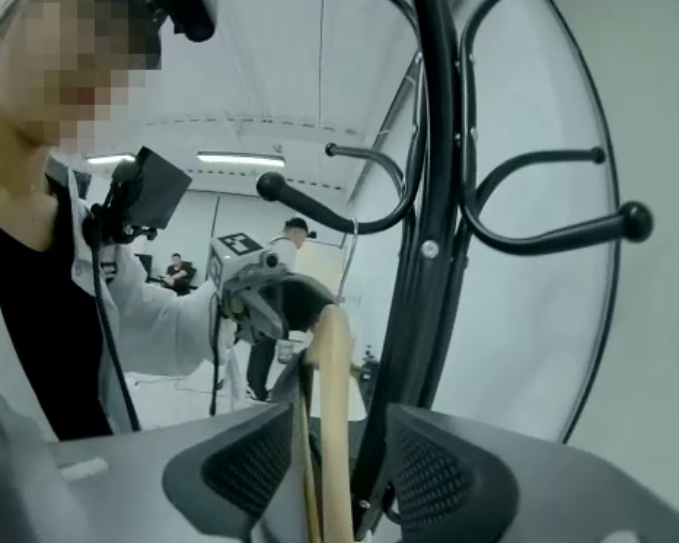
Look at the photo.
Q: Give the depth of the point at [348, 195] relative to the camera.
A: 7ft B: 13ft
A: B
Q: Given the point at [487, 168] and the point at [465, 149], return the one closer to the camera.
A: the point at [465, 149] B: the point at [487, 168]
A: A
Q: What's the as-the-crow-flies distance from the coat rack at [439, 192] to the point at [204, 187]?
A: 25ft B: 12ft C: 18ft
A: C
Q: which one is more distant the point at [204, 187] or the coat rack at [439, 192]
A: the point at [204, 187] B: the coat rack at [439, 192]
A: A
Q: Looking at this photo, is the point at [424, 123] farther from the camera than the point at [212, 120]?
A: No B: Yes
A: A
